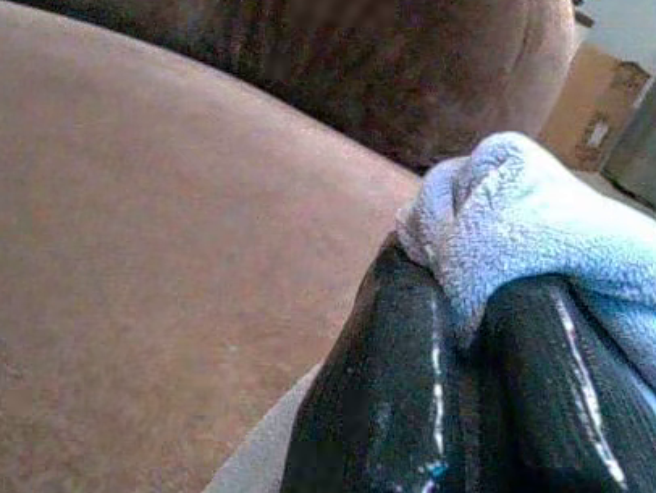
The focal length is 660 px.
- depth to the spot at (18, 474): 7.3 inches.
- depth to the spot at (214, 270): 11.0 inches.
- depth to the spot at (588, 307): 3.1 inches.
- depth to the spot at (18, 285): 9.0 inches.
